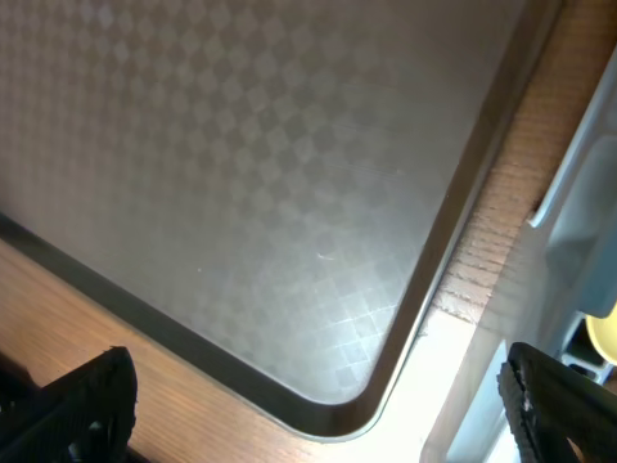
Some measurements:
**Question:** What margin of depth does the point at (228,70) have over the point at (436,93)?
(A) 76mm (B) 45mm
**Answer:** (B) 45mm

**Question:** What's the range from the camera to the point at (445,30)?
(A) 652mm (B) 345mm (C) 96mm (D) 182mm
**Answer:** (D) 182mm

**Question:** What's the distance from my viewpoint to the point at (342,198)?
(A) 125mm (B) 387mm (C) 219mm (D) 681mm
**Answer:** (C) 219mm

**Question:** Camera-to-point at (18,336) range?
(A) 210mm (B) 393mm (C) 734mm (D) 112mm
**Answer:** (B) 393mm

**Question:** Depth reading at the point at (341,85)?
(A) 919mm (B) 1936mm (C) 207mm (D) 437mm
**Answer:** (C) 207mm

**Question:** Estimate depth: the point at (329,84).
(A) 66mm (B) 210mm (C) 117mm (D) 37mm
**Answer:** (B) 210mm

